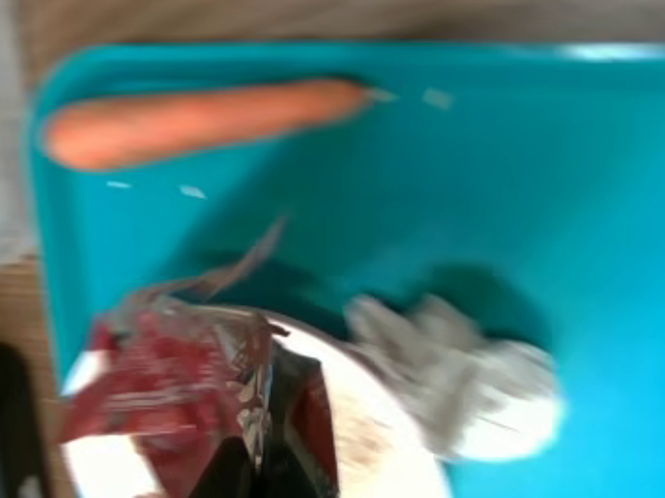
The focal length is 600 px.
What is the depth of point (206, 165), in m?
0.25
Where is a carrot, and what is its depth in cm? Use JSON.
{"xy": [117, 132], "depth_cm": 23.0}
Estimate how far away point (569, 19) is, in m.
0.19
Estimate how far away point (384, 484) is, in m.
0.27
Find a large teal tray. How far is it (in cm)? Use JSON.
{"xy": [612, 200], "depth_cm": 20.4}
